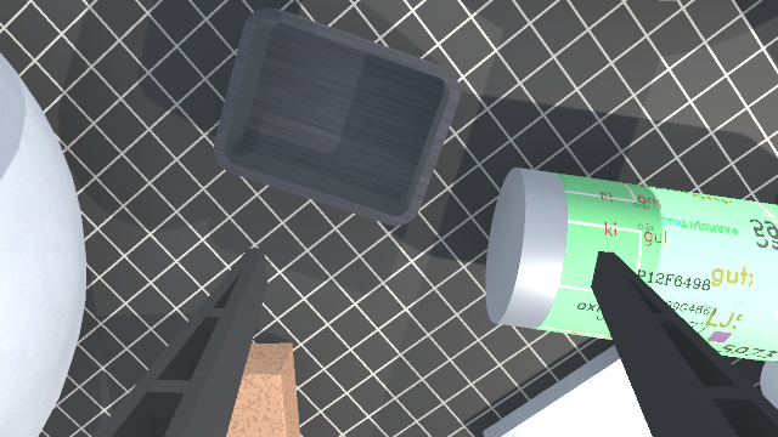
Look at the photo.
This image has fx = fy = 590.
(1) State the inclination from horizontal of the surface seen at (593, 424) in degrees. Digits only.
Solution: 0
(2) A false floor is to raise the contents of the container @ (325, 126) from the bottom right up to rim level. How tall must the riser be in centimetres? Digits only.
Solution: 2.9
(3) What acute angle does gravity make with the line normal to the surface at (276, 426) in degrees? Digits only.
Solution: 1
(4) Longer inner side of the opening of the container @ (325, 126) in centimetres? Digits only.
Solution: 7.4
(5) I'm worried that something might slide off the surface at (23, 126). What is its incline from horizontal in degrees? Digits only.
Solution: 79
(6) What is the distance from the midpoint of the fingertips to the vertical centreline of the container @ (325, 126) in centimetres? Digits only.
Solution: 4.3
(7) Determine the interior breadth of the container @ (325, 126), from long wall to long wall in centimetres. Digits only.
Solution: 5.5
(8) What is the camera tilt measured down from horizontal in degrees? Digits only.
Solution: 74
